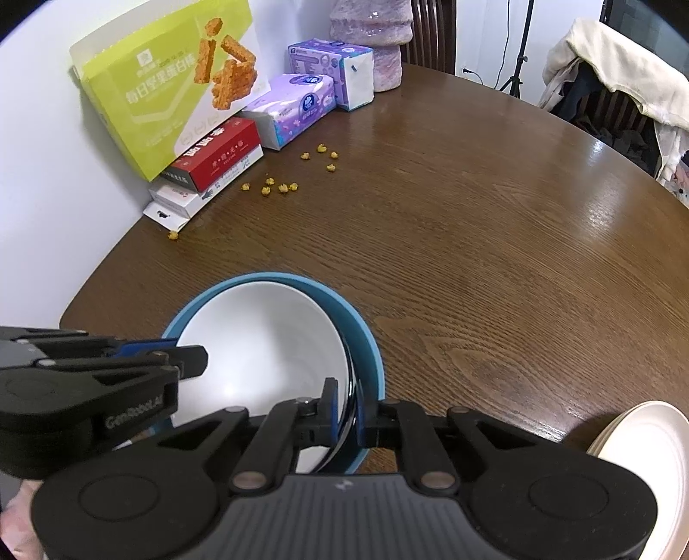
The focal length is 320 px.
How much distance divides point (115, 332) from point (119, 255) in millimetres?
112

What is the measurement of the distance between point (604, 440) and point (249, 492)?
9.72 inches

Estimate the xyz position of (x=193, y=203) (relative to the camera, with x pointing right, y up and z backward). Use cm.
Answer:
(-17.4, 12.3, -32.3)

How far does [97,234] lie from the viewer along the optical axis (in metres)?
0.31

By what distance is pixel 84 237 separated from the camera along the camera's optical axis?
11.40 inches

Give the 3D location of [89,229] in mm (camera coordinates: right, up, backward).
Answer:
(-315, 100, -292)

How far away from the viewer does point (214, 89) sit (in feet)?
0.93

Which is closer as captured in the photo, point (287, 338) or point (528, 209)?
point (287, 338)

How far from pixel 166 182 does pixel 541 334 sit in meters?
0.46

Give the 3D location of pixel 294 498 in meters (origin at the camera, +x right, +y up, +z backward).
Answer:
(-0.009, -0.034, -0.051)

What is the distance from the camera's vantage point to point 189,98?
0.870ft

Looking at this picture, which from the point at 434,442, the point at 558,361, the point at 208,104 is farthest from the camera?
the point at 208,104

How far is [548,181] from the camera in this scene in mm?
343

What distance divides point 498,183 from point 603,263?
162 mm

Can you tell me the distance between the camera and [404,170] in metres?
0.35

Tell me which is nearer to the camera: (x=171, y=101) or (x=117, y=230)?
(x=171, y=101)

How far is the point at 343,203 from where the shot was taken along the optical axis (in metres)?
0.33

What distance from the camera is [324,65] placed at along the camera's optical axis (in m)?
0.36

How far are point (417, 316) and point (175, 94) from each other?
1.109 feet

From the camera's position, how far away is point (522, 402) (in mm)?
224

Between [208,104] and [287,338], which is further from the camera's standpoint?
[208,104]

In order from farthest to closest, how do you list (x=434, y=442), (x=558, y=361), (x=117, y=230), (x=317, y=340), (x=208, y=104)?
(x=117, y=230) > (x=208, y=104) > (x=558, y=361) > (x=317, y=340) > (x=434, y=442)

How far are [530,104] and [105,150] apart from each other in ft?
2.32
